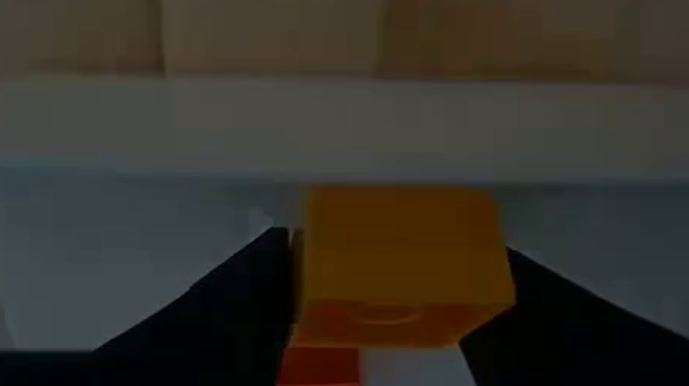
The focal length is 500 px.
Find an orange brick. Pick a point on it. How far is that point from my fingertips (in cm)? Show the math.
Where the fingertips would meet: at (371, 249), depth ≈ 11.0 cm
Orange brick: at (402, 263), depth ≈ 7.3 cm
Forward = object depth - fingertip depth = 7.3 - 11.0 = -3.7 cm
Right of the fingertips ≈ 0.1 cm
Down from the fingertips ≈ -0.4 cm
Straight-line distance = √(forward² + right² + down²) = √((-3.7)² + 0.1² + (-0.4)²) = 3.7 cm
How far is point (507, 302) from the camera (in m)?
0.071
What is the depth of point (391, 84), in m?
0.113
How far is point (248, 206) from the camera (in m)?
0.125
